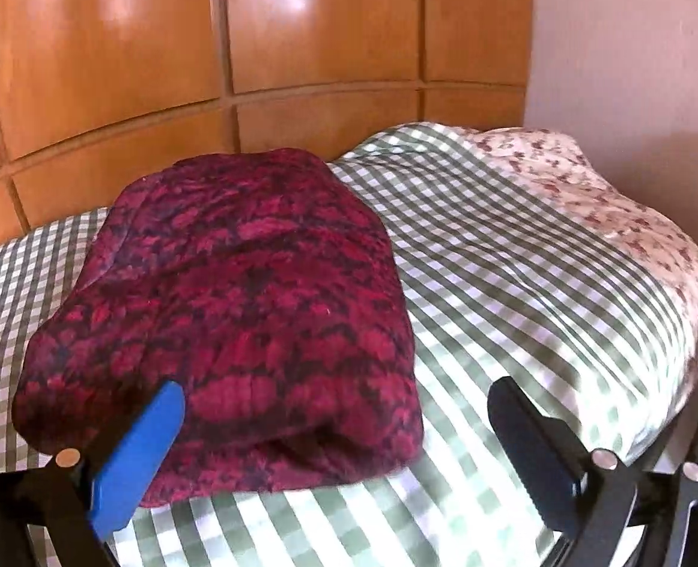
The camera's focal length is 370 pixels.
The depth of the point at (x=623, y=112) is 26.9 in.
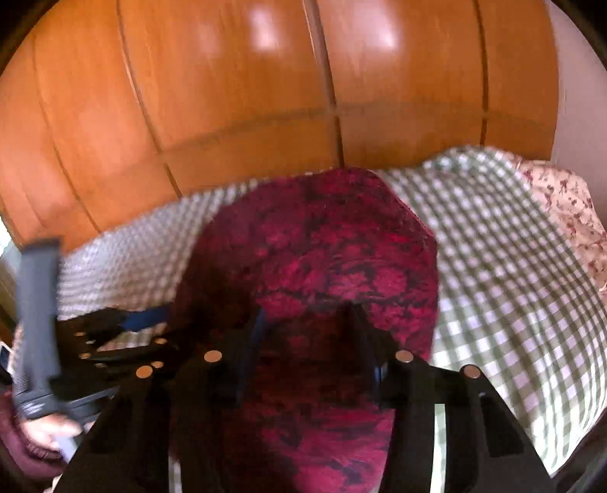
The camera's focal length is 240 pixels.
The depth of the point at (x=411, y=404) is 2.0 in.
